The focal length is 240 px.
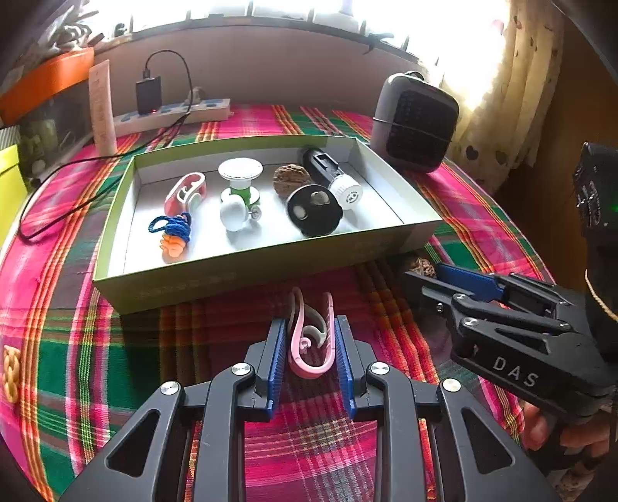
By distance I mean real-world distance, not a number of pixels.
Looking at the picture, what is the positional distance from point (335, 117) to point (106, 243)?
475 millimetres

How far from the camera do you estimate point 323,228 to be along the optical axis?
0.171 meters

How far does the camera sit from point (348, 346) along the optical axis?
9.2cm

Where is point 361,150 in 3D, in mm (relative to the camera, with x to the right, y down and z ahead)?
(59, -126, 243)

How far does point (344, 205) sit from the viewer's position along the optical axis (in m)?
0.202

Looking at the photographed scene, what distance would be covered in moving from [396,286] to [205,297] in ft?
0.422

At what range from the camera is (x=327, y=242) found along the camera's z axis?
0.132 m

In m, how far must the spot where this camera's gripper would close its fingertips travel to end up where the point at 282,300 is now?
0.022

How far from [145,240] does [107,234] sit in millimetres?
38

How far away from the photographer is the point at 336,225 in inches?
7.01

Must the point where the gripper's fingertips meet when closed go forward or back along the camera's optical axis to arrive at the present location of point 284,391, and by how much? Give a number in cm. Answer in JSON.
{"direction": "back", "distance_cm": 2.3}

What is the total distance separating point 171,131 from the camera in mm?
285

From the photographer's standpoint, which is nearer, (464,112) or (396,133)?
(396,133)

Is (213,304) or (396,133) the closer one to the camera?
(213,304)

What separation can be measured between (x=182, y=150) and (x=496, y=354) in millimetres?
262

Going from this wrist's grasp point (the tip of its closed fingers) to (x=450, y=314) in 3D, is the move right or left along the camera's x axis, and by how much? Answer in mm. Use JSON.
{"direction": "right", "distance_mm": 72}

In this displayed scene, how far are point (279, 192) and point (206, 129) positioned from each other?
0.218m

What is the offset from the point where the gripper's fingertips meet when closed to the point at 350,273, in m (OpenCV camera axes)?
(0.029, -0.027, 0.033)

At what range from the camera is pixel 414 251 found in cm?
19.1

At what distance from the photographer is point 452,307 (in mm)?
103

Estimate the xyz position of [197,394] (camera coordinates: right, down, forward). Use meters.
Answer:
(-0.038, 0.045, 0.066)

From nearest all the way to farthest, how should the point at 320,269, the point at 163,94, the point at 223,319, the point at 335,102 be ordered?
the point at 223,319 < the point at 320,269 < the point at 163,94 < the point at 335,102

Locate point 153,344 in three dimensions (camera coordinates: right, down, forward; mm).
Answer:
(-87, 46, 107)

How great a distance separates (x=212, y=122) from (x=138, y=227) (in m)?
0.257

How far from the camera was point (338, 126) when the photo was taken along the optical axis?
0.390 metres

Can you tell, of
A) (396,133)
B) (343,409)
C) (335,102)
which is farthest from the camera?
(335,102)
